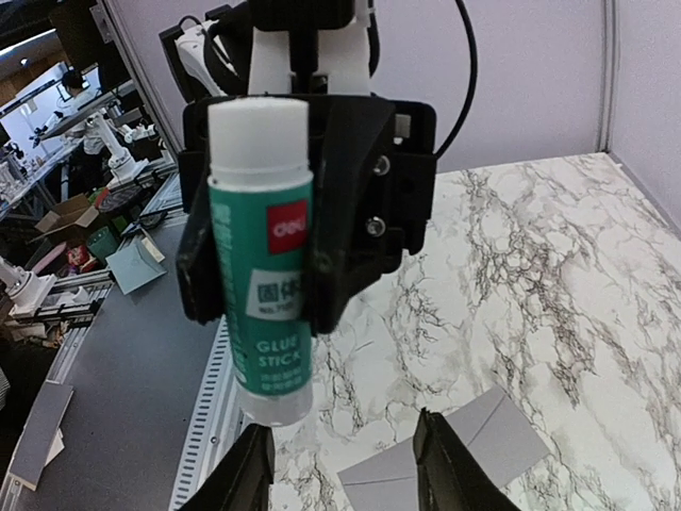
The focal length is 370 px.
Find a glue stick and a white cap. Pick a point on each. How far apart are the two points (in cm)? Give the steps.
Glue stick: pixel (261, 176), depth ≈ 5.9 cm
White cap: pixel (259, 133), depth ≈ 5.7 cm
Difference across the image ≈ 0.7 cm
Depth difference = 5.9 - 5.7 = 0.2 cm
Total distance = √(difference across the image² + depth difference²) = √(0.7² + 0.2²) = 0.7 cm
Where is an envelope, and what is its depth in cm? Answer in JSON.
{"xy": [502, 441], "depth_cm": 34.6}
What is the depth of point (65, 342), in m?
0.684
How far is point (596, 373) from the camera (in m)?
0.361
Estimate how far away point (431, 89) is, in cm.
69.6
